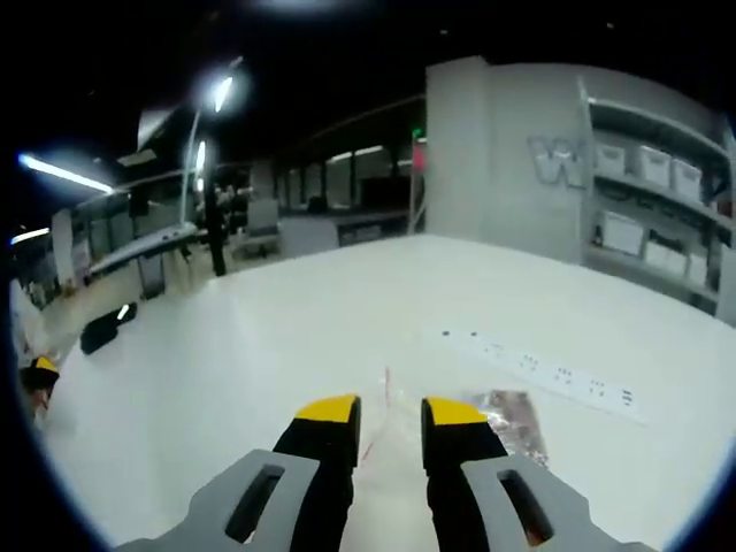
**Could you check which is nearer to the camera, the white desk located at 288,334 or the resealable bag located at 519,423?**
the resealable bag

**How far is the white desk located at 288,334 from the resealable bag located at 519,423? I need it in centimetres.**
26.3 cm

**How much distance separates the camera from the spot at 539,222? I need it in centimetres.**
90.7 cm

